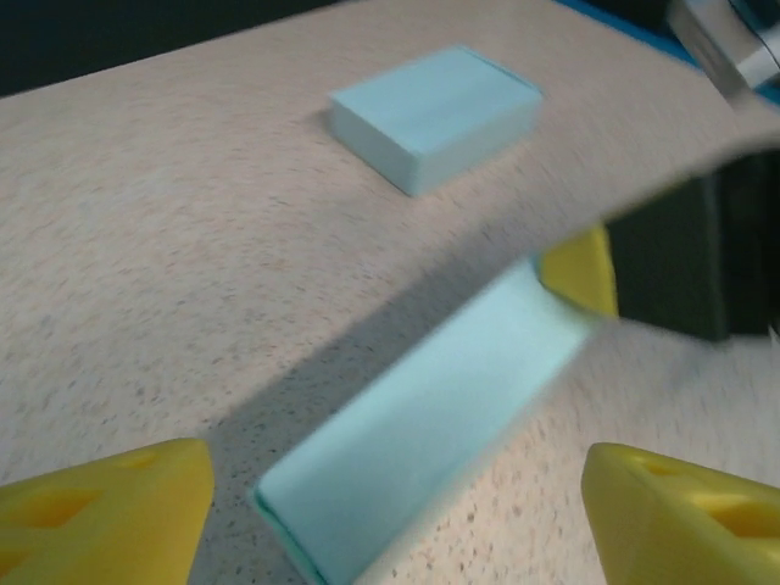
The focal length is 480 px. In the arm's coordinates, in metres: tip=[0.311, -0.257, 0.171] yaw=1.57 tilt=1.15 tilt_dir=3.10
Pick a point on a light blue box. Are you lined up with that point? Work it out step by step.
Light blue box: pixel (427, 121)
Going straight down, the gripper lands at: (381, 531)
Offset right in the picture ≈ 0.032 m
Offset up in the picture ≈ 0.304 m
Picture right, in the arm's axes = (cos(yaw), sin(yaw)) = (cos(1.57), sin(1.57)) = (0.001, 1.000)
Picture up, in the arm's axes = (-sin(yaw), cos(yaw)) = (-1.000, 0.001)
Move = offset right · picture right + offset up · picture up = 0.032 · (0.001, 1.000) + 0.304 · (-1.000, 0.001) = (-0.304, 0.032) m
Target = tip + move = (0.311, -0.257) + (-0.304, 0.032) = (0.007, -0.225) m
Length of the move = √((-0.304)² + 0.032²) = 0.306 m
Lined up (within 0.02 m)? 0.306 ≥ 0.02, so no
